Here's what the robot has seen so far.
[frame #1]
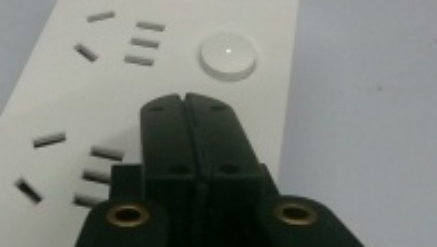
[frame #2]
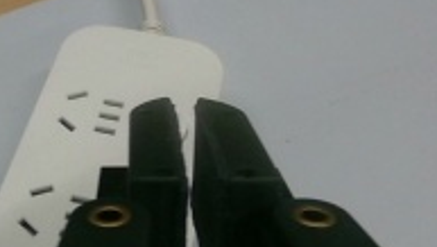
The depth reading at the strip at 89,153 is 16.9 cm.
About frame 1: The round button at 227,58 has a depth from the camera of 12.9 cm.
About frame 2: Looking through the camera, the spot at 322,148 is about 22.7 cm away.
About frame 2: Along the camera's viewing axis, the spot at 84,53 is 19.5 cm out.
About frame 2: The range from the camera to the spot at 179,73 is 19.5 cm.
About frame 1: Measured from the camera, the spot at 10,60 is 16.4 cm away.
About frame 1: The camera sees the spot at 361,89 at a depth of 17.5 cm.
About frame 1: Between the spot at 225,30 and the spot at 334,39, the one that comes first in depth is the spot at 225,30.
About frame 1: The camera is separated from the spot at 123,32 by 13.2 cm.
